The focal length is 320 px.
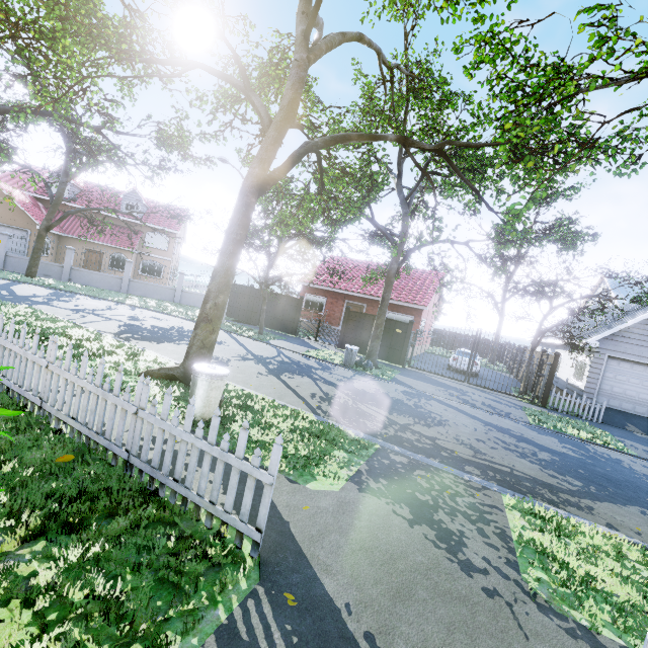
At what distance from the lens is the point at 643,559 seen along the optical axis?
15.4ft

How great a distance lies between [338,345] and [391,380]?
5.67 m

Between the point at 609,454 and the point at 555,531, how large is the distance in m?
7.68

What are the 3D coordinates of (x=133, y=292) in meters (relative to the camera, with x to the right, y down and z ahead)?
(-14.53, -2.43, 24.67)

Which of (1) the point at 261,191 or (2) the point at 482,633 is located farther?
(1) the point at 261,191

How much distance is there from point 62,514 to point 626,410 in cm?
2104

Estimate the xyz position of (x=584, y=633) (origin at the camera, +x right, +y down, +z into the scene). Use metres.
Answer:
(2.51, 2.98, 3.12)

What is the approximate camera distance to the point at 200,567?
9.48ft

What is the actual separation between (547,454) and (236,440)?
27.4 ft

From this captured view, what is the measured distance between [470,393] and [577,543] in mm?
10441

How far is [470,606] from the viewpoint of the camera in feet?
10.3

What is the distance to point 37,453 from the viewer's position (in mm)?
3732

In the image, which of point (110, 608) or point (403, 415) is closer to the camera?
point (110, 608)

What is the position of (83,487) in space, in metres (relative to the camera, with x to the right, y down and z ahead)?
(-2.57, 1.75, 3.46)

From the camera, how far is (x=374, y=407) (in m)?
9.50

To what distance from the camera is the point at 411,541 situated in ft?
12.8

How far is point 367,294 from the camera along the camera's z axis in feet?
78.5

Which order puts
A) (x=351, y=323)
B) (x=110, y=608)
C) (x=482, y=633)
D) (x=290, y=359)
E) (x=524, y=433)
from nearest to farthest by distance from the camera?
(x=110, y=608) → (x=482, y=633) → (x=524, y=433) → (x=290, y=359) → (x=351, y=323)

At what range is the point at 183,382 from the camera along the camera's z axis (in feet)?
24.8

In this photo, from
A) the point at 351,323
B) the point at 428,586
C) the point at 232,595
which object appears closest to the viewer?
the point at 232,595

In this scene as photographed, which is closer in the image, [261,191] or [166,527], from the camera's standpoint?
[166,527]

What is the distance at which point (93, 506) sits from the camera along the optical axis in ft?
10.7

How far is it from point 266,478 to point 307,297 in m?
23.9
